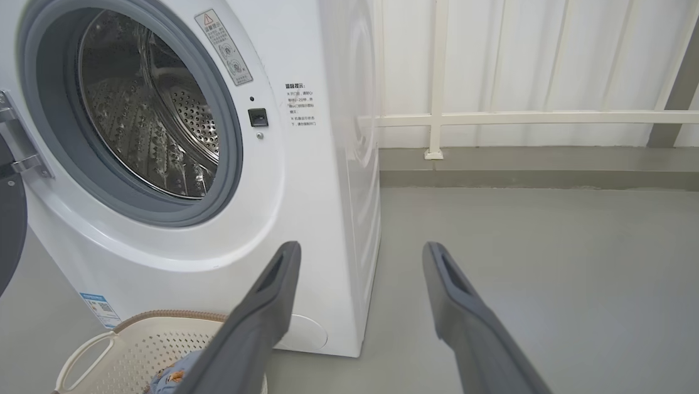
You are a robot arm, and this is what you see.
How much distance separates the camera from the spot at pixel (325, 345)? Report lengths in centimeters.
53.9 cm or so.
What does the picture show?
Two grey gripper fingers reach into view near an open front-loading washing machine with a laundry basket in front of it.
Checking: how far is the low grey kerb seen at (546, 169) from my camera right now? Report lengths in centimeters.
Roughly 106.8 cm.
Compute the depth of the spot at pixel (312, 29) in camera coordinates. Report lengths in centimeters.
Depth: 29.4 cm.
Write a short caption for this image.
Robot gripper by an open washing machine
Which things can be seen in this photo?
A white washing machine, a laundry basket with some fabric in it, a white railing, a grey floor and two gripper fingers.
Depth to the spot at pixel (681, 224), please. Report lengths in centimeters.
Around 81.2 cm.
